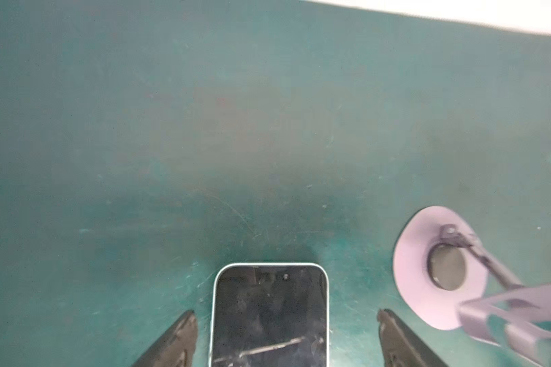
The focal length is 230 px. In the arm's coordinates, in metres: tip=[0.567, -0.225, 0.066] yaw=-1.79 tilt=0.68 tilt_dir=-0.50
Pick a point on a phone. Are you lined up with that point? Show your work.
Phone: at (269, 348)
Spot straight below the gripper: (265, 296)
Error right in the picture ≈ 0.003 m
Error up in the picture ≈ -0.030 m
Picture right, in the arm's axes = (cos(yaw), sin(yaw)) = (cos(-1.79), sin(-1.79)) = (-0.217, -0.976)
Picture up, in the arm's axes = (-sin(yaw), cos(yaw)) = (0.976, -0.217)
Move = error right × picture right + error up × picture up = 0.003 × (-0.217, -0.976) + (-0.030) × (0.976, -0.217) = (-0.030, 0.004) m
Target = tip + move = (0.567, -0.225) + (-0.030, 0.004) = (0.537, -0.221) m
Distance to move = √((-0.030)² + 0.004²) = 0.030 m
Lined up (within 0.02 m)? 0.030 ≥ 0.02, so no
